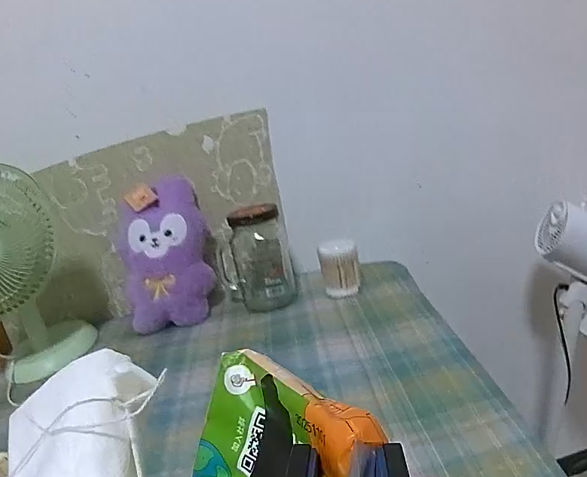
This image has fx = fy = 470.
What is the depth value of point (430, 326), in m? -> 0.524 m
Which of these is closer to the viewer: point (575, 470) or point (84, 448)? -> Point (84, 448)
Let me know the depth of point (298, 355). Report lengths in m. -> 0.516 m
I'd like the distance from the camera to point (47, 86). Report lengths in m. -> 0.660 m
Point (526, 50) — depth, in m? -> 0.697 m
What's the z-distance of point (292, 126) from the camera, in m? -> 0.713 m
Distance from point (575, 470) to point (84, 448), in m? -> 1.297 m
